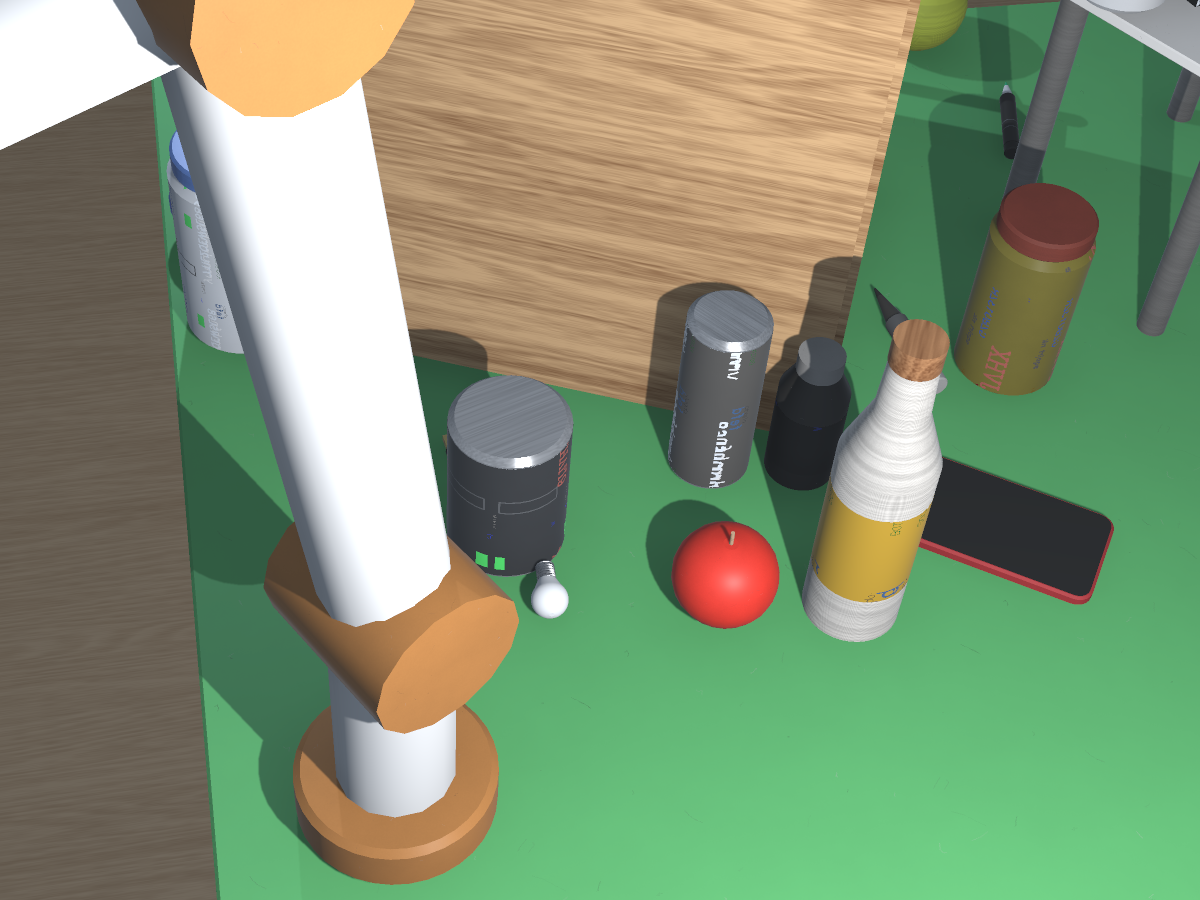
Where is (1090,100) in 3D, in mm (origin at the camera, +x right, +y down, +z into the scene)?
(397, -283, 1518)

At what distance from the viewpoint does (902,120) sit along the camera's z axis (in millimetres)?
1485

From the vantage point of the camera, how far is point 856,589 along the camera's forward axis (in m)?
1.10

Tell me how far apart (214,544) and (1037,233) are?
553 mm

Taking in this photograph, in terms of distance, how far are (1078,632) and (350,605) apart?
0.51m

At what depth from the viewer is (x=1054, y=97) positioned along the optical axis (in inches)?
51.20

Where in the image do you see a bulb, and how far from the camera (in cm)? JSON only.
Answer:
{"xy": [548, 592], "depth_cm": 112.4}

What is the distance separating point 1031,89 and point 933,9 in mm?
107

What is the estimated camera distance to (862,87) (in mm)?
1037

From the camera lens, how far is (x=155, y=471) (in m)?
2.38

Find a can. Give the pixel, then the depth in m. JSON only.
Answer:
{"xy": [508, 473], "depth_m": 1.080}

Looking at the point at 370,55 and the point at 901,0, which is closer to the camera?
the point at 370,55

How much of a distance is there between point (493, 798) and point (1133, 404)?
0.55m

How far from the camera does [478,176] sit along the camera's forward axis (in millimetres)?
1148

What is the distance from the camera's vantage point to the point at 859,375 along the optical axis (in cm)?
129.4

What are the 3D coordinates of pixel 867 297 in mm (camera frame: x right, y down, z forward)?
(192, -110, 1346)

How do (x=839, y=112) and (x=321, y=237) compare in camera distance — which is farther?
(x=839, y=112)

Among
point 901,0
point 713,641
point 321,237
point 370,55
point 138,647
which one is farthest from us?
point 138,647

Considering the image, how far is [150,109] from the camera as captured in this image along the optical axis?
2855 millimetres
